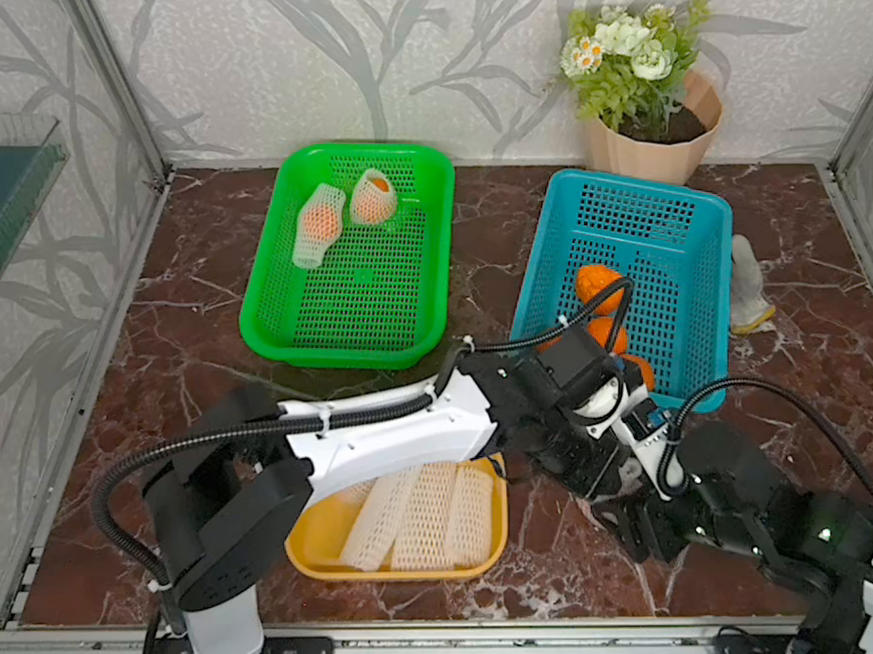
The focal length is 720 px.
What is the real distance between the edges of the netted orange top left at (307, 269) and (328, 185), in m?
0.132
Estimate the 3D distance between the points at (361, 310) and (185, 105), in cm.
46.4
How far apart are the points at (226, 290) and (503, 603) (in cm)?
58.3
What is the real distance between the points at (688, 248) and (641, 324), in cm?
15.1
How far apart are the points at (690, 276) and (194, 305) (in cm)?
73.5
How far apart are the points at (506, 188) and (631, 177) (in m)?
0.229
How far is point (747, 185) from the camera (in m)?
1.206
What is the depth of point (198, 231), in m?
1.146
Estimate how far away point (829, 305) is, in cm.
105.3
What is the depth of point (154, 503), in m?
0.485
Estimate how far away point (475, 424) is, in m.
0.570
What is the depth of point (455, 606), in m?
0.797
